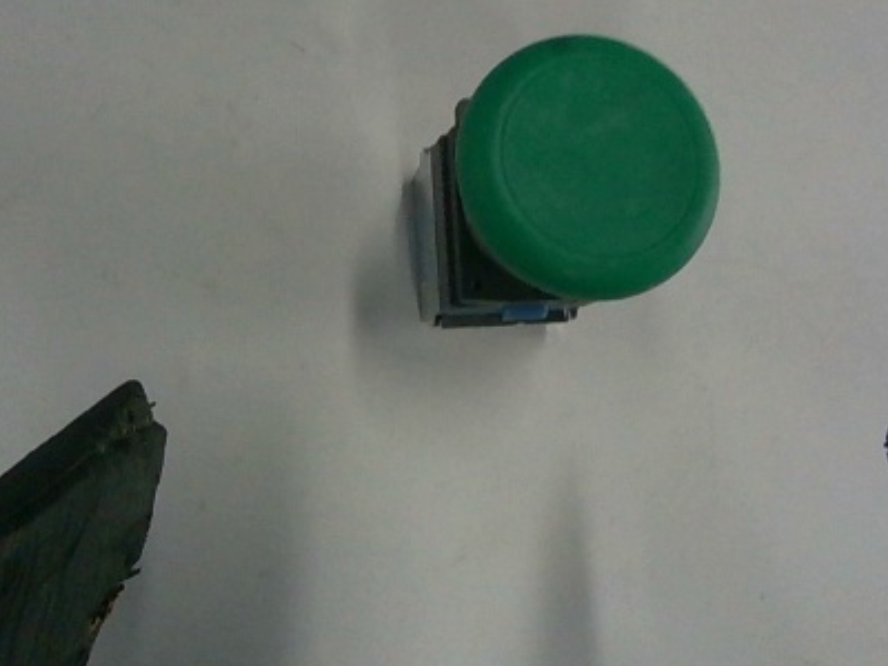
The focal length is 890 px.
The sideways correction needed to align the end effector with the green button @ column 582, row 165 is 0.4 inches right.
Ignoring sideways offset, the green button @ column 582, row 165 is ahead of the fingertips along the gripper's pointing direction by 1.1 inches.
